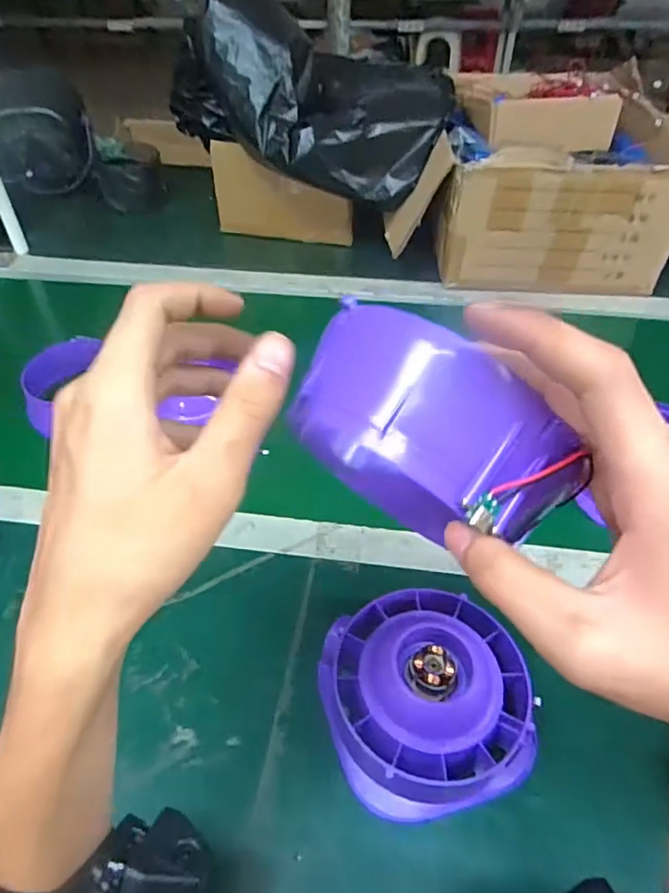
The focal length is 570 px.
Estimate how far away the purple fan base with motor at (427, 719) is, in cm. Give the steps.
Edge pixels: (427, 588), (427, 821)
Physical size ≈ 15.7 cm
Apparent size = 821 - 588 = 233 px
Distance from the camera = focal length * physical size / apparent size = 570 * 15.7 / 233 = 38.4 cm
